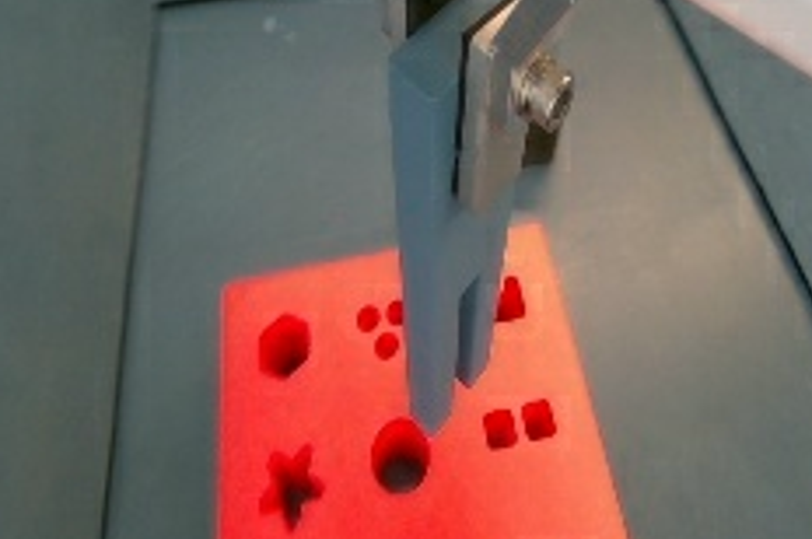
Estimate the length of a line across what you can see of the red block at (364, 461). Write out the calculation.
Real size ≈ 22.9 cm
Opposite edges: (218, 461), (603, 461)
Size in pixels = 603 − 218 = 385 px
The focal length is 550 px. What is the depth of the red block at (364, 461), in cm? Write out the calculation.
Depth = focal length × real size ÷ size in pixels = 550 × 22.9 ÷ 385 = 32.7 cm
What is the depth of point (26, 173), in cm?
38.4
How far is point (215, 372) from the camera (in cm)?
40.2
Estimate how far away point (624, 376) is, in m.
0.401
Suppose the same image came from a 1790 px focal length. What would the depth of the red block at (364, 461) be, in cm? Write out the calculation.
Depth = focal length × real size ÷ size in pixels = 1790 × 22.9 ÷ 385 = 106.5 cm
